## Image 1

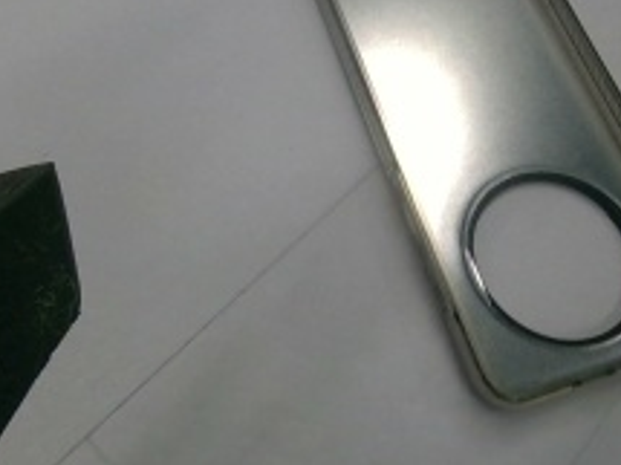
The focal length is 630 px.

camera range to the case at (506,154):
19 cm
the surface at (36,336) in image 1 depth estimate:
8 cm
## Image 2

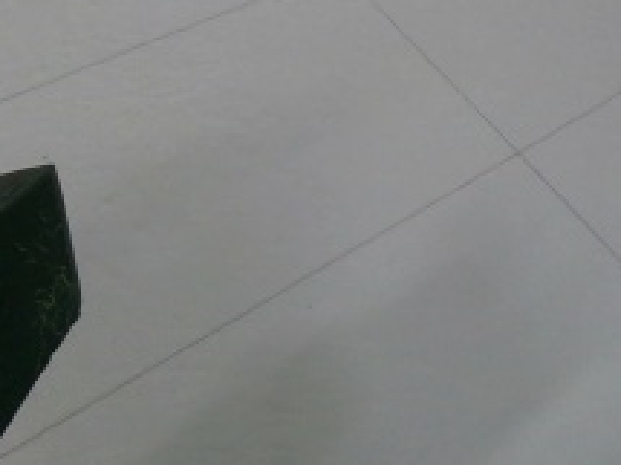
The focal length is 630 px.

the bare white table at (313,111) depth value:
19 cm
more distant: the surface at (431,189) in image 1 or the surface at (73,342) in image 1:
The surface at (431,189) in image 1
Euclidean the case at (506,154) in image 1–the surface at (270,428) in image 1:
11 cm
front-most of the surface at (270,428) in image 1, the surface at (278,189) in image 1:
The surface at (270,428) in image 1
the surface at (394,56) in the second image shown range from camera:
20 cm
